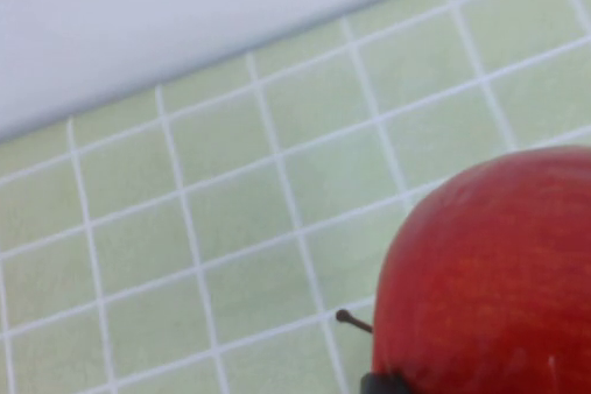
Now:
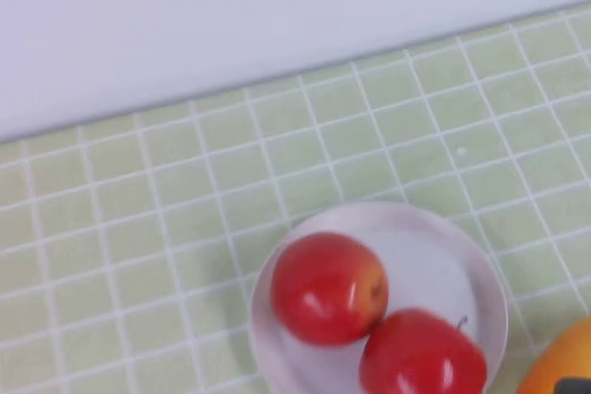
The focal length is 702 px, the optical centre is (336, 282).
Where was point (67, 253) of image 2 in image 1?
[35, 357]
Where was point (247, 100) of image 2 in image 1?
[327, 48]
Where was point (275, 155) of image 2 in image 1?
[382, 152]
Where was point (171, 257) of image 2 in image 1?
[202, 364]
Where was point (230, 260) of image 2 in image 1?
[305, 371]
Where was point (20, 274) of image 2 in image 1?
out of view
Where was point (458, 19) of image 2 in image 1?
out of view
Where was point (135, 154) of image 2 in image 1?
[141, 167]
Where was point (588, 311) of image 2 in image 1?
out of view
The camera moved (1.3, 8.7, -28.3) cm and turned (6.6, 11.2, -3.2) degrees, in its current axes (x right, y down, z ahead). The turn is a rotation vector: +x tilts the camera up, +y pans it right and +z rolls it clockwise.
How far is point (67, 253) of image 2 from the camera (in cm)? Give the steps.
Same point in image 1: (35, 357)
Lens distortion: small
Without the rotation = (35, 357) rotated by (-6.6, -11.2, 3.2) degrees = (-160, 431)
Shift in x = -160 − 67 = -227 px
Pixels from centre = -160 − 336 = -496 px
Depth = (focal length × move right − pixels from centre × move ahead) / shift = (702 × 1.3 − (-496) × (-28.3)) / (-227) = (912.6 − 14036.8) / (-227) = -13124.2 / (-227) = 57.8 cm
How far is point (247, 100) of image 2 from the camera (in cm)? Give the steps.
Same point in image 1: (327, 48)
Lens distortion: small
Without the rotation = (327, 48) rotated by (-6.6, -11.2, 3.2) degrees = (201, 127)
Shift in x = 201 − 247 = -46 px
Pixels from centre = 201 − 336 = -135 px
Depth = (focal length × move right − pixels from centre × move ahead) / shift = (702 × 1.3 − (-135) × (-28.3)) / (-46) = (912.6 − 3820.5) / (-46) = -2907.9 / (-46) = 63.2 cm
